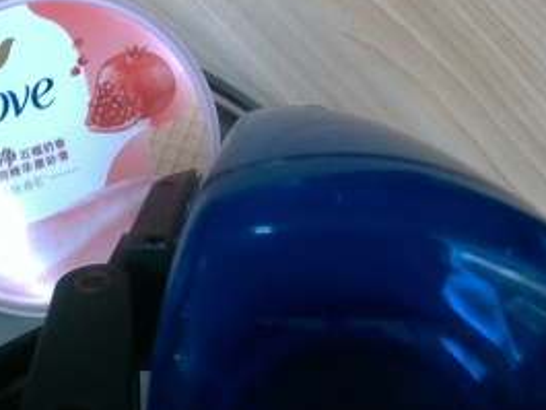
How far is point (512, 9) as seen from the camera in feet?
0.745

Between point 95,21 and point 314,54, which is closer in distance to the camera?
point 95,21

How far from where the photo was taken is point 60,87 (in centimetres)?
12.2

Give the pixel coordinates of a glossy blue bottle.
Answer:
(382, 283)

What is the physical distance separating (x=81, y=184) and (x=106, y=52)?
0.039 meters

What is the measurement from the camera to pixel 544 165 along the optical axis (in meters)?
0.225

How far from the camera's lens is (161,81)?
0.127 meters

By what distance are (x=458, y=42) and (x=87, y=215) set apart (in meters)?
0.191

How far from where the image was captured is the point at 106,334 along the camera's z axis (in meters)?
0.061

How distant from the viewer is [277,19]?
0.209 m

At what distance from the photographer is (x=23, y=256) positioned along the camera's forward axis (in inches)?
4.67

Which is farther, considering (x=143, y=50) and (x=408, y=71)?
(x=408, y=71)

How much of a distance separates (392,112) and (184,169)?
4.87 inches

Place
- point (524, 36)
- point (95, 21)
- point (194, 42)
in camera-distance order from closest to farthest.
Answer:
point (95, 21) < point (194, 42) < point (524, 36)

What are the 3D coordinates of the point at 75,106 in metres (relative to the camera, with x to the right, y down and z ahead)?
(-0.057, -0.028, 0.123)

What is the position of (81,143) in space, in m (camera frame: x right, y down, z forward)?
(-0.055, -0.018, 0.122)

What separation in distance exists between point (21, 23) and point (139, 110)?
4.3cm

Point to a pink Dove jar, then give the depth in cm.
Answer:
[46,137], 12.1 cm

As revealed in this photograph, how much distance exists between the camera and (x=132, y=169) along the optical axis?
0.408ft
